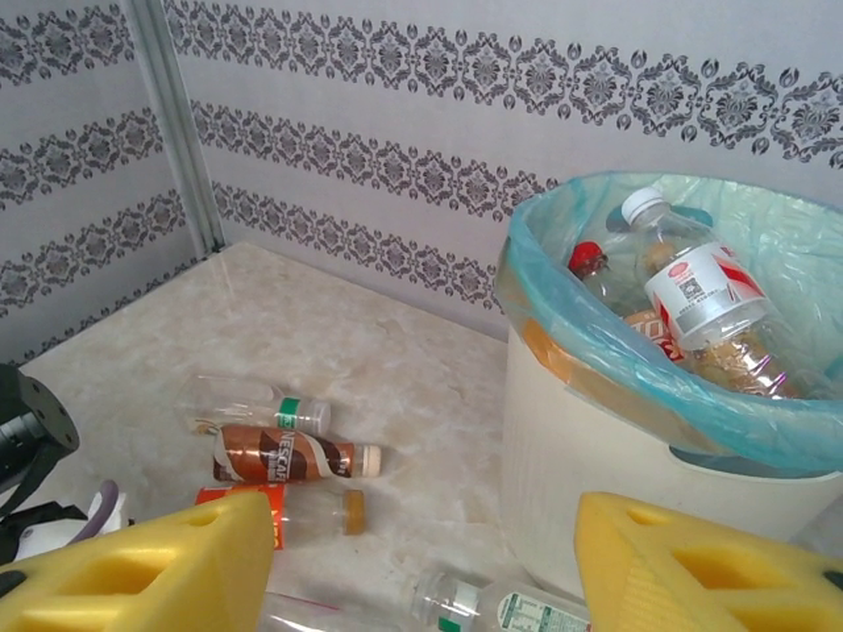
Q1. would 34 centimetres of forward travel leave the gripper short of the red-and-white label @ (704, 283)
Yes or no?
A1. No.

Q2. Lateral offset direction of the red-and-white label @ (704, 283) relative to the TCP: left or right?
A2. Relative to the end effector, the red-and-white label @ (704, 283) falls on the right.

